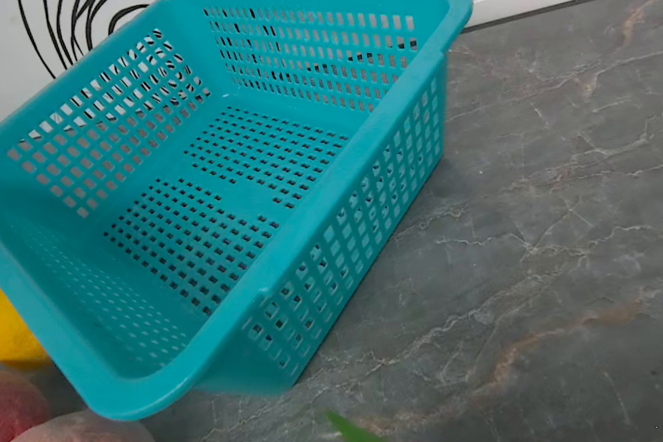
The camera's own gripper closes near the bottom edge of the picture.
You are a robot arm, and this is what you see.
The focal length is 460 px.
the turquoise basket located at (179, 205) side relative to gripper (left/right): left
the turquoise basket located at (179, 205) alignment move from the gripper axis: left: 18.4 cm; down: 11.1 cm
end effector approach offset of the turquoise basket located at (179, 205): 28.7 cm
